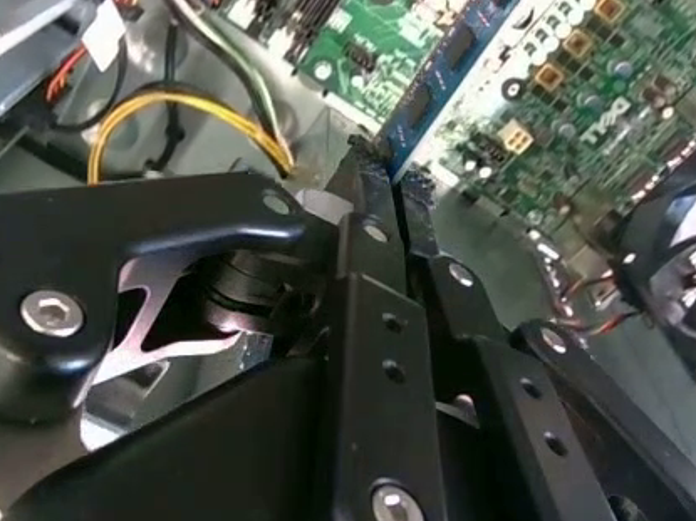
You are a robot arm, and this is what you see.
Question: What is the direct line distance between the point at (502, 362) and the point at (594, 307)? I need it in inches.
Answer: Roughly 9.3 in in a straight line.

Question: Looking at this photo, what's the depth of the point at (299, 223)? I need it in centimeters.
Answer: 11.5 cm from the camera.

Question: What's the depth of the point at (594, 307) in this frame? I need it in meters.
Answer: Close to 0.312 m.

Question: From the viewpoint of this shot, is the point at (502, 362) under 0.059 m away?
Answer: No.

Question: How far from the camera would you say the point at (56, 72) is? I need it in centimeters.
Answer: 25.8 cm from the camera.

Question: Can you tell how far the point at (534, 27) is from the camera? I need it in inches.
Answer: About 11.3 in.

